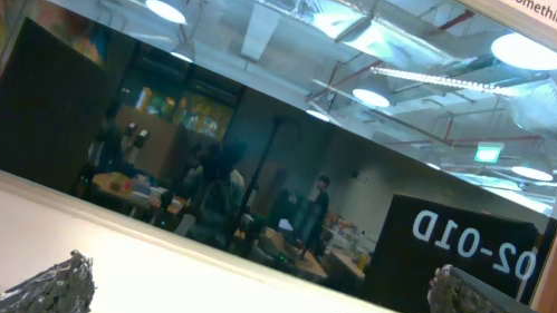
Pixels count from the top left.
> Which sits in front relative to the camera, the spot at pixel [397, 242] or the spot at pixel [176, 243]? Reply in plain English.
Looks like the spot at pixel [176, 243].
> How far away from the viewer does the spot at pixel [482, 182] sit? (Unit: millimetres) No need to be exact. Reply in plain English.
It's 1109 millimetres away.
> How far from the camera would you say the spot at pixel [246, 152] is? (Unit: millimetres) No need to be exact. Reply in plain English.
Maybe 1021 millimetres.
